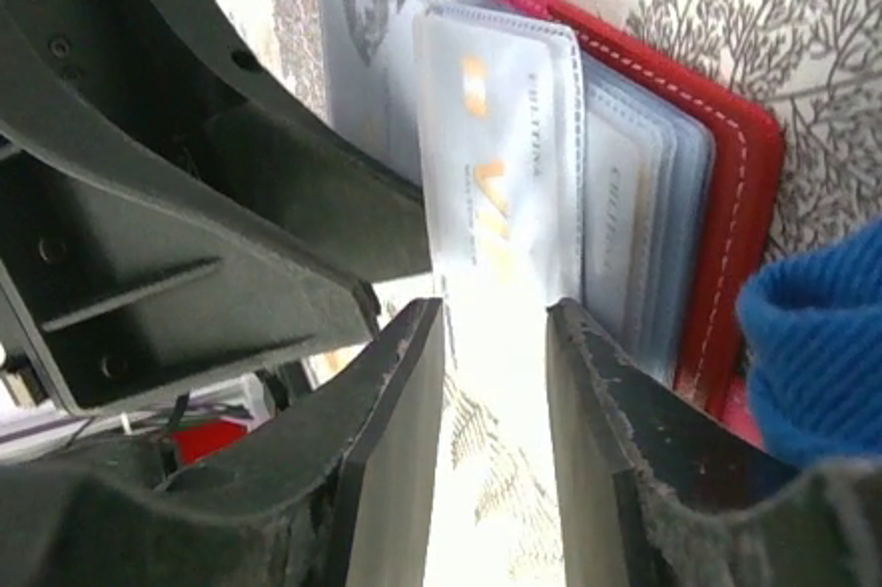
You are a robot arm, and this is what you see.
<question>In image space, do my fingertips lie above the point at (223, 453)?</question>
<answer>Yes.</answer>
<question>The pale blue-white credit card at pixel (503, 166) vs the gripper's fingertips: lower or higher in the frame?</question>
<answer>Higher.</answer>
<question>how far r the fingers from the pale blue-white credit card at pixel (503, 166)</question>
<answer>2.8cm.</answer>
